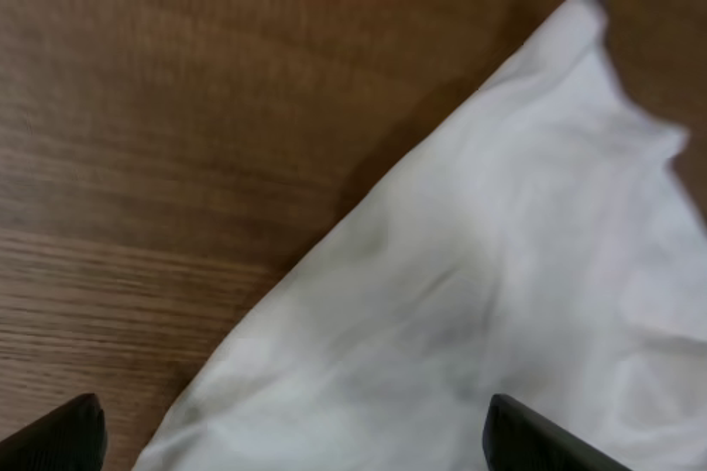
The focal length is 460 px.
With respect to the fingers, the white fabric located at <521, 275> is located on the right.
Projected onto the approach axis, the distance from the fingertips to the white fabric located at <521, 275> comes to 3 inches.
